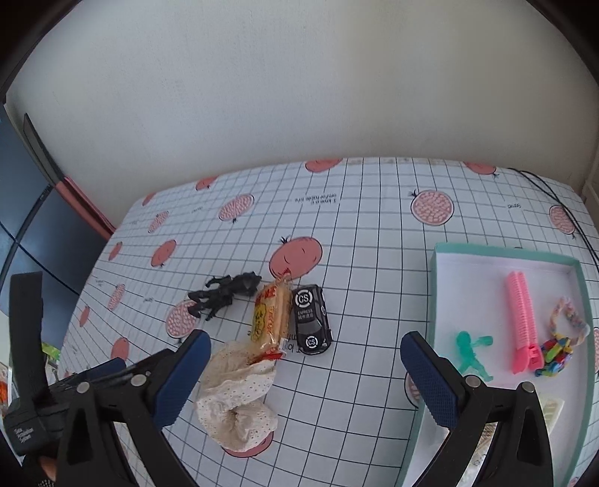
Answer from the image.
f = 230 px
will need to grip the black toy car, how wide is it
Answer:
Close to 31 mm.
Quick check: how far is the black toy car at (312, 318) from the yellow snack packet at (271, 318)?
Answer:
Somewhere around 38 mm.
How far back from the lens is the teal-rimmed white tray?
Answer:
Estimated at 190 mm.
